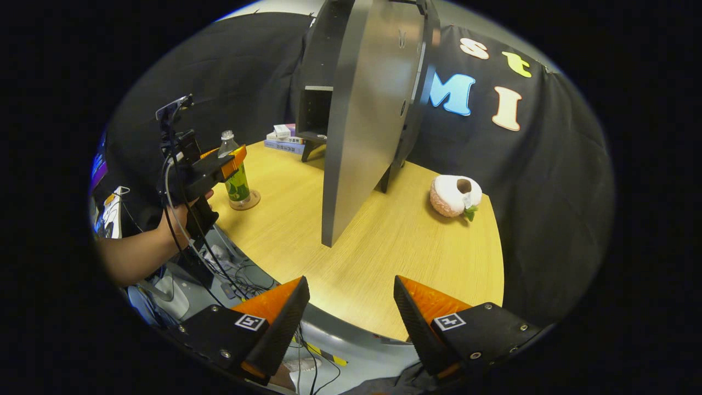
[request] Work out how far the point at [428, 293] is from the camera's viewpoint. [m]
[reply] About 0.101 m from the camera.
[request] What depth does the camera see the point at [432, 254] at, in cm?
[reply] About 35.1 cm.
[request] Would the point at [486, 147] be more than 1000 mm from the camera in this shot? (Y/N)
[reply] N
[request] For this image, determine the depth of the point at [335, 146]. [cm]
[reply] Close to 12.1 cm.
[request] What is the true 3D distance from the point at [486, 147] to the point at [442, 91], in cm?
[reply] The distance is about 37.4 cm.
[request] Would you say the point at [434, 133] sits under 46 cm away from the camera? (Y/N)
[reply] N
